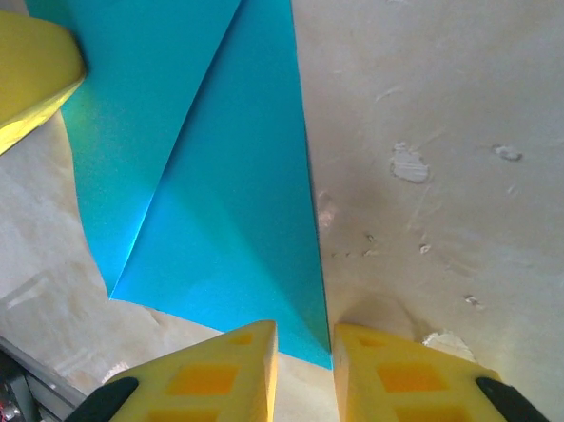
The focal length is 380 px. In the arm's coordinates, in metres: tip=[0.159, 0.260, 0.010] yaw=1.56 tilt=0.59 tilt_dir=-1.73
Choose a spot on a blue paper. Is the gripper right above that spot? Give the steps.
Blue paper: at (184, 120)
Going straight down, the gripper lands at: (312, 332)
Offset right in the picture ≈ -0.039 m
Offset up in the picture ≈ 0.051 m
Picture right, in the arm's axes = (cos(yaw), sin(yaw)) = (cos(1.56), sin(1.56)) = (0.011, 1.000)
Picture up, in the arm's axes = (-sin(yaw), cos(yaw)) = (-1.000, 0.011)
Move = offset right * picture right + offset up * picture up = -0.039 * (0.011, 1.000) + 0.051 * (-1.000, 0.011) = (-0.051, -0.038) m
New position = tip + move = (0.159, 0.260) + (-0.051, -0.038) = (0.108, 0.222) m
Length of the move = sqrt((-0.051)^2 + (-0.038)^2) = 0.064 m
Lined up (within 0.02 m)? 0.064 >= 0.02, so no
